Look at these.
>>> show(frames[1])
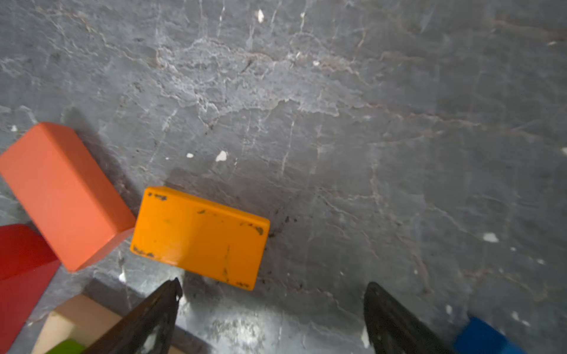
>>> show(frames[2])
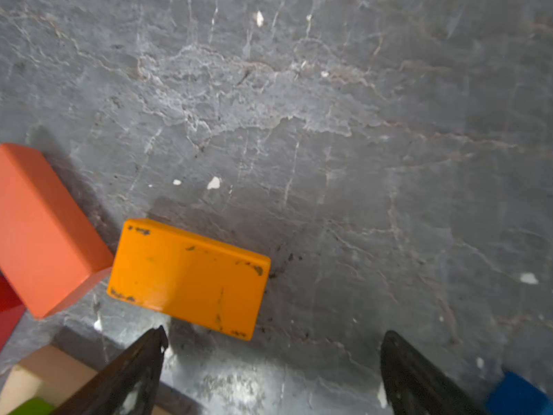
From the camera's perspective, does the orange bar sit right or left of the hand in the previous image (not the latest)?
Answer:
left
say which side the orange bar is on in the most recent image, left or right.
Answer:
left
